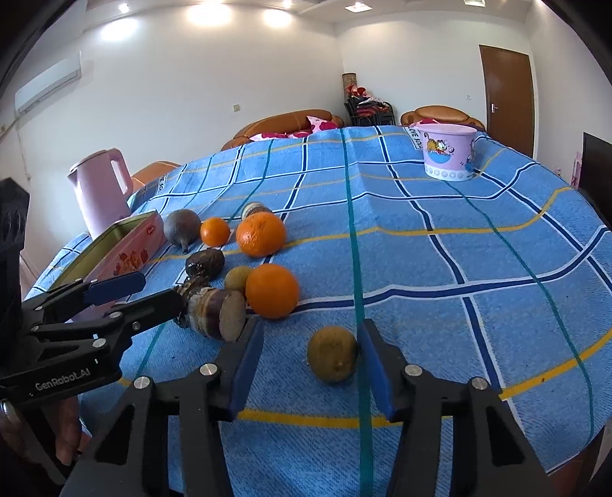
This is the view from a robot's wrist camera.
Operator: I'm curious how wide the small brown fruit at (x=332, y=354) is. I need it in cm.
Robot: ~2.5 centimetres
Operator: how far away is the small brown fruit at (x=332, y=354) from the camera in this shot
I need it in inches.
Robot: ~4.1 inches
